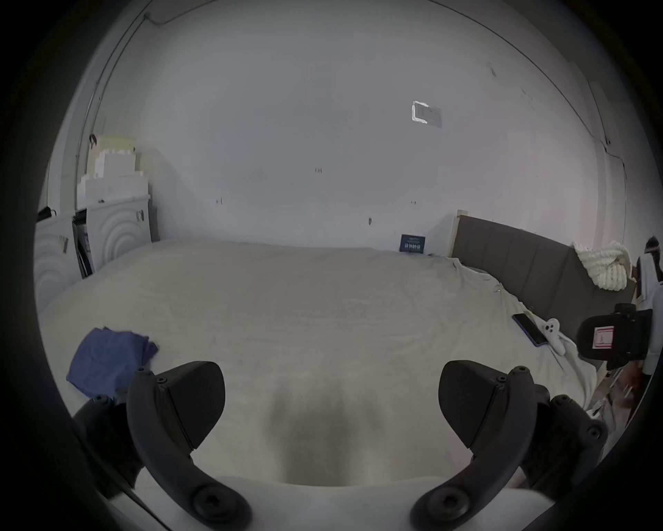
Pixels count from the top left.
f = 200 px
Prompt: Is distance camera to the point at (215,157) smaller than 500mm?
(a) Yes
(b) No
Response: (b) No

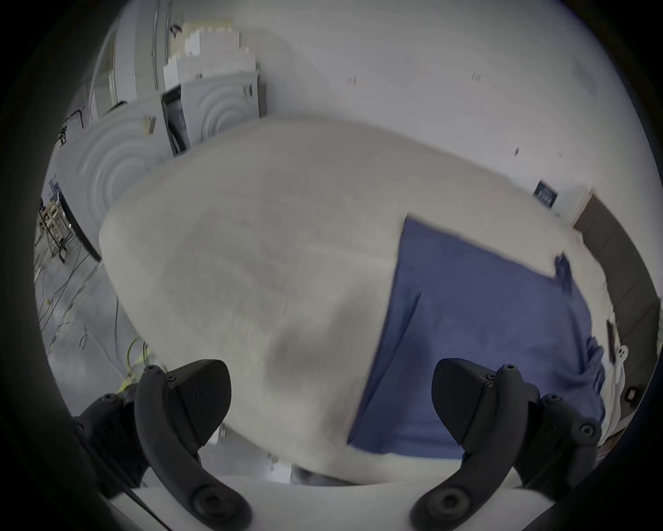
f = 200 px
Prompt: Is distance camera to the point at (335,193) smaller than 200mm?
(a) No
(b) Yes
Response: (a) No

